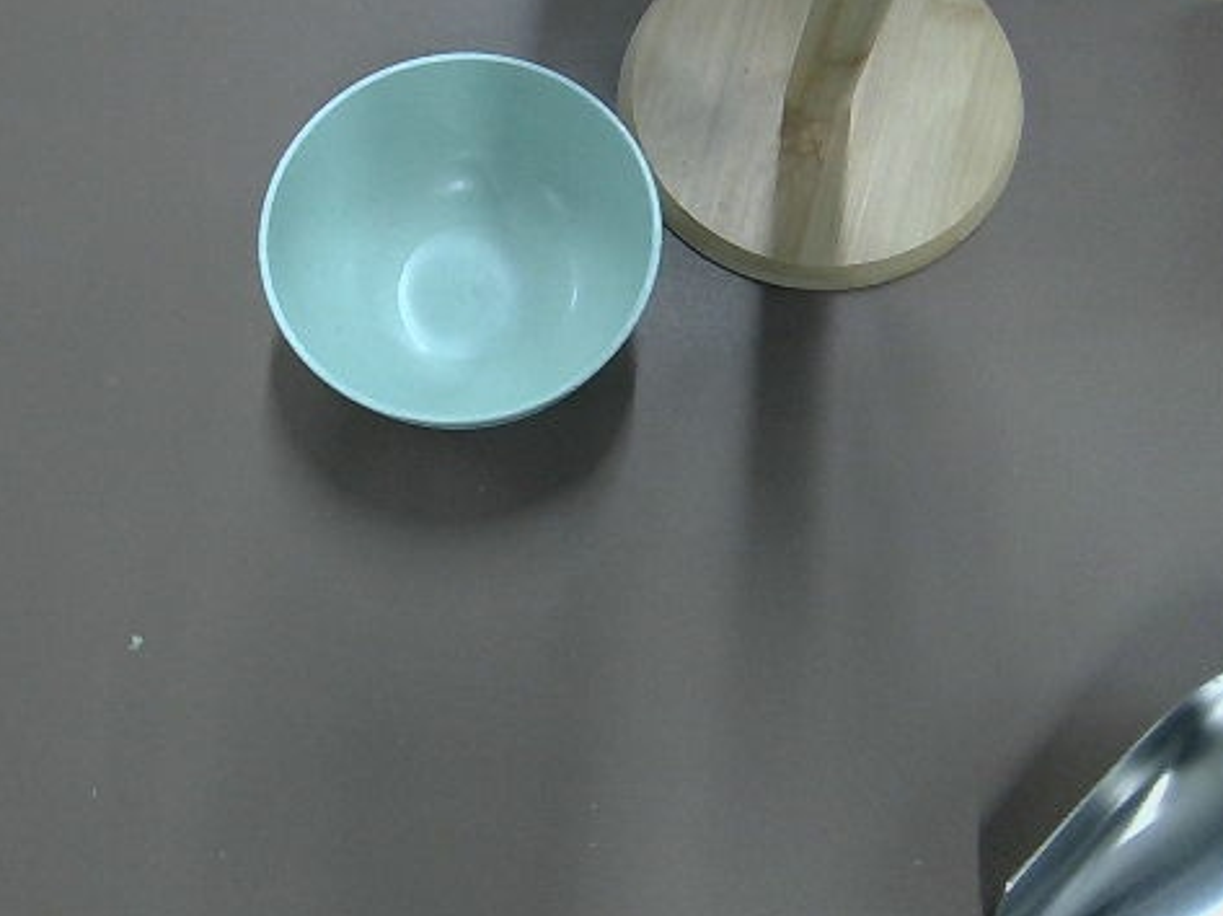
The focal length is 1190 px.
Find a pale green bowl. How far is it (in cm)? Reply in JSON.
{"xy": [458, 236], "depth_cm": 44.2}
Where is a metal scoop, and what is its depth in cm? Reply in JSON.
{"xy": [1162, 883], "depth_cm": 36.2}
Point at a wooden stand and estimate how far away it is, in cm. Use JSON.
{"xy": [826, 109], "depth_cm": 43.5}
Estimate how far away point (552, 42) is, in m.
0.475
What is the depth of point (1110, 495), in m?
0.414
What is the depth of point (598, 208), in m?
0.415
